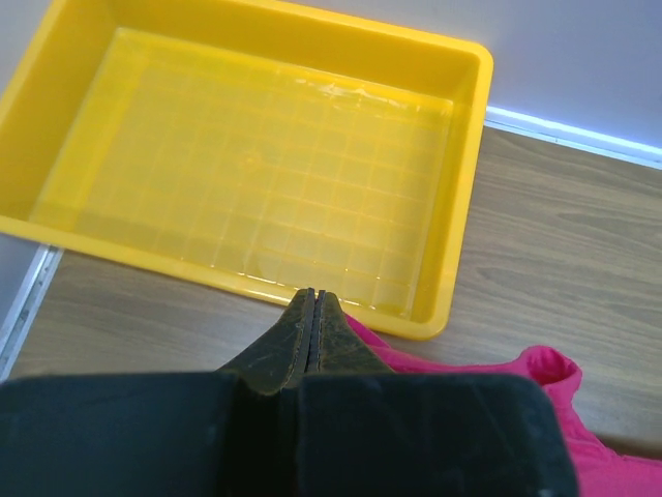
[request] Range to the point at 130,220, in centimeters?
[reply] 35.3
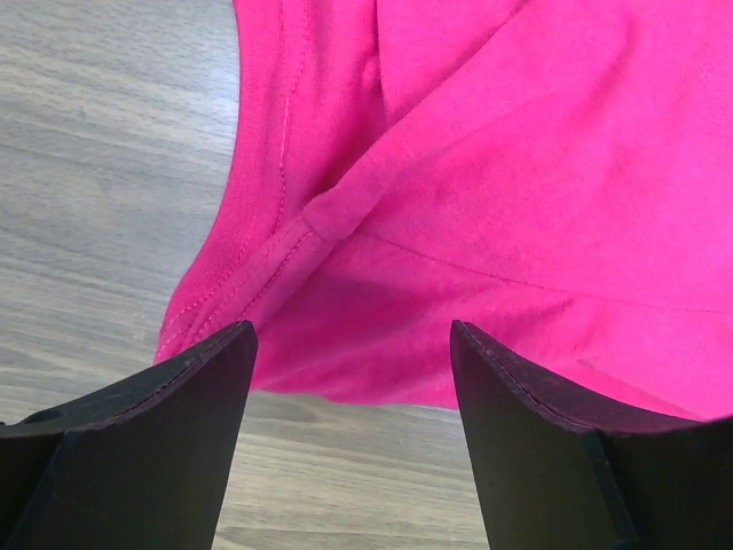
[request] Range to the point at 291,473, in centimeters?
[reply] 20.7
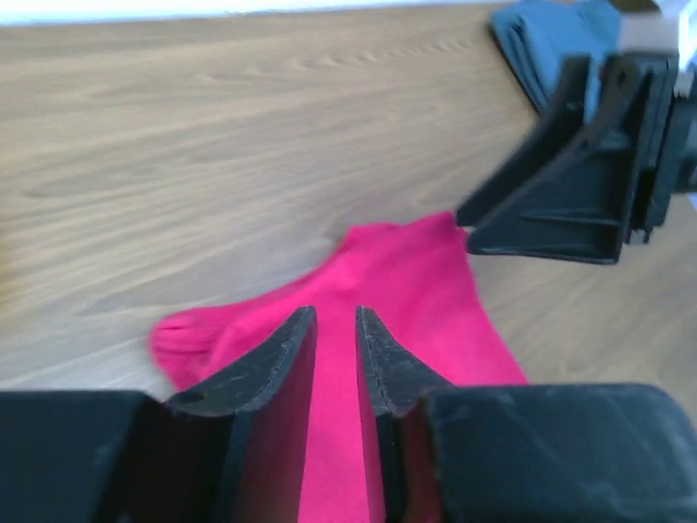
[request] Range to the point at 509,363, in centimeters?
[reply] 37.2
